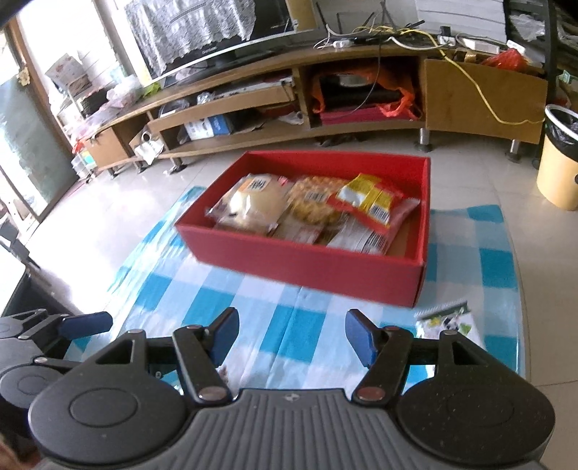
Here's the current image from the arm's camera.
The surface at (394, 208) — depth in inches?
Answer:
12.0 inches
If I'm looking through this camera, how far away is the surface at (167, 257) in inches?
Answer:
15.4 inches
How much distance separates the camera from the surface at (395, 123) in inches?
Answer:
30.1 inches
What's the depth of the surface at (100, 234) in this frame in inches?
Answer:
43.8 inches
